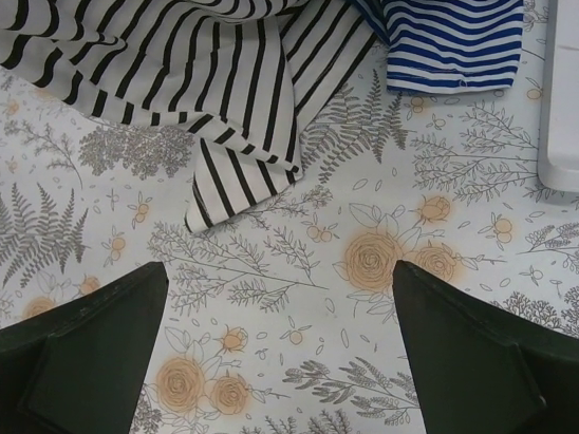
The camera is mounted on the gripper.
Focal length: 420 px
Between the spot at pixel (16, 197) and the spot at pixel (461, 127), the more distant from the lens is the spot at pixel (16, 197).
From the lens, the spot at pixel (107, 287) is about 111 mm away.
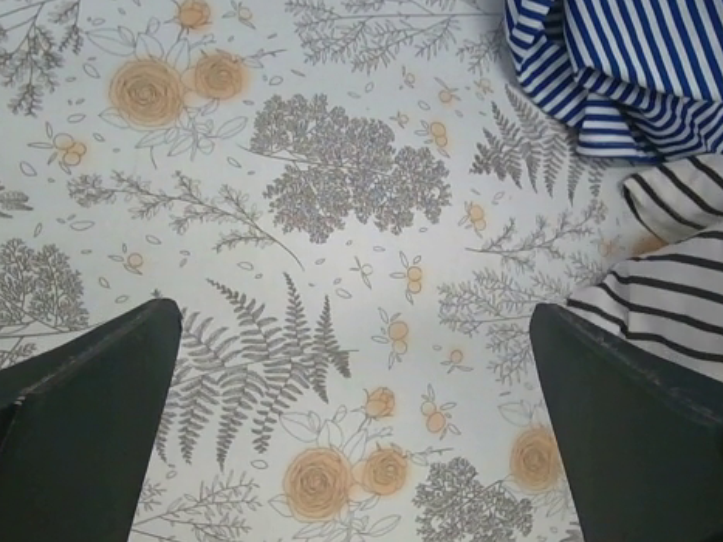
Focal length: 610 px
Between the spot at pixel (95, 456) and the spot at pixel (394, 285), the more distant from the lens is the spot at pixel (394, 285).
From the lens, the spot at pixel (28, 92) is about 309 mm away.
